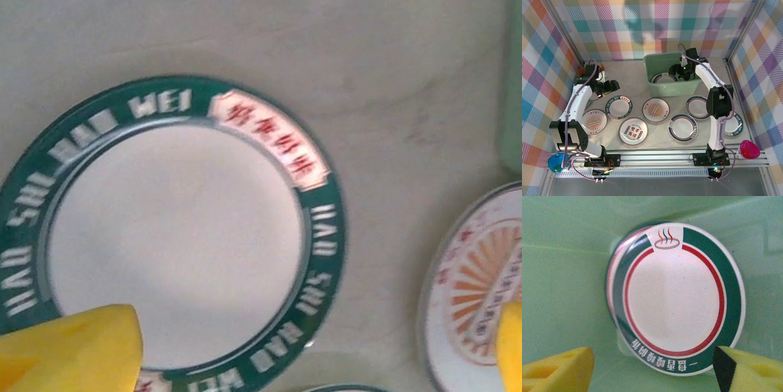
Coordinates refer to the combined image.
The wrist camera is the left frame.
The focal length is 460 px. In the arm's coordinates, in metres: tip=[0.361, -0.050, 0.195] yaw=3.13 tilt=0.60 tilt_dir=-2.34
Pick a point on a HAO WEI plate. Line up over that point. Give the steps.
HAO WEI plate: at (174, 240)
Where the gripper would land: (179, 211)
Offset right in the image ≈ -0.003 m
Offset up in the image ≈ -0.016 m
Image right, in the arm's axes = (cos(yaw), sin(yaw)) = (cos(3.13), sin(3.13)) = (-1.000, 0.012)
Image up, in the arm's axes = (-sin(yaw), cos(yaw)) = (-0.012, -1.000)
Move = offset right × image right + offset up × image up = -0.003 × (-1.000, 0.012) + (-0.016) × (-0.012, -1.000) = (0.003, 0.016) m
Goal = tip + move = (0.361, -0.050) + (0.003, 0.016) = (0.364, -0.034) m
Length of the move = √(0.003² + 0.016²) = 0.016 m
Lined up before moving (within 0.02 m)? 0.016 < 0.02, so yes
